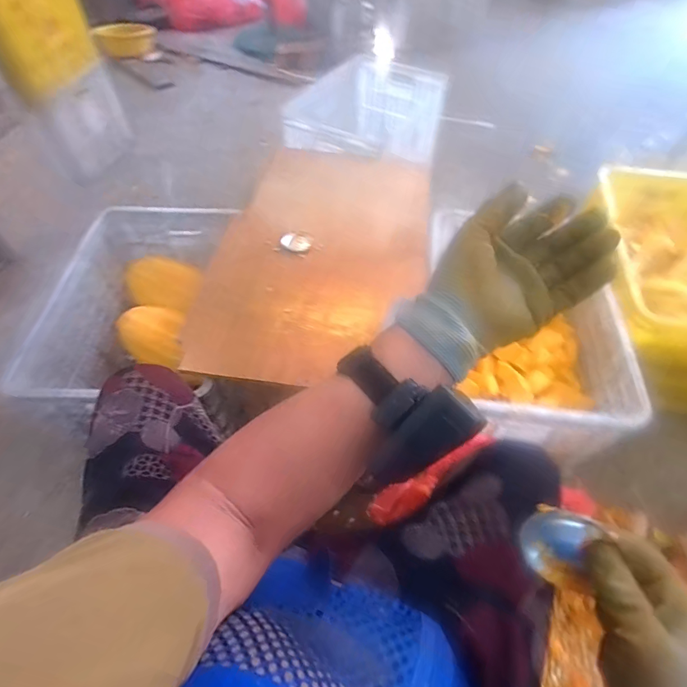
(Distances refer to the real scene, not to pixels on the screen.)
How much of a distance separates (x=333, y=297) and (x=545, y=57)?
199.2cm

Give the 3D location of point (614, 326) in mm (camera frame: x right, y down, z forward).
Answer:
(495, -31, 707)

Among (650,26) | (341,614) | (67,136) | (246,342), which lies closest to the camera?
(341,614)

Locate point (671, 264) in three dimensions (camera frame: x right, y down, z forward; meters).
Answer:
(0.724, -0.173, 0.859)

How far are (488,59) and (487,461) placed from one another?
2300 mm

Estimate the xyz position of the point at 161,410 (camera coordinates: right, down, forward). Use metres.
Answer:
(-0.203, 0.076, 0.447)

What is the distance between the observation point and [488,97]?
1927 mm

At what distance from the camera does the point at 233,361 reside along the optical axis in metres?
0.685

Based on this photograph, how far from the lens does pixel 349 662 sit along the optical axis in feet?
0.701

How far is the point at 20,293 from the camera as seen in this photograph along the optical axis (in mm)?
1157

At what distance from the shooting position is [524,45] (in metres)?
2.003

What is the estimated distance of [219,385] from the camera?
26.26 inches

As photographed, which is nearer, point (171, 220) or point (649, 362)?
point (649, 362)

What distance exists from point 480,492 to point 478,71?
2278 mm

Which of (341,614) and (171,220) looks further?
(171,220)

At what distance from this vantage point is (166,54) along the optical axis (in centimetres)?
226.5

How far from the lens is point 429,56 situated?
84.79 inches

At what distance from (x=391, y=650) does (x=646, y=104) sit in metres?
2.257

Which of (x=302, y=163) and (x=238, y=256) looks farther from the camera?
(x=302, y=163)

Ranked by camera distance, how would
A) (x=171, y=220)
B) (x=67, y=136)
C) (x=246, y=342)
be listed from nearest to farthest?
(x=246, y=342) → (x=171, y=220) → (x=67, y=136)

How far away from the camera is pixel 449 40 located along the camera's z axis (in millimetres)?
2119

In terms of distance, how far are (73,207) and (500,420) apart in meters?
1.514

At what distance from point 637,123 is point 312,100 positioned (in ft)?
4.445
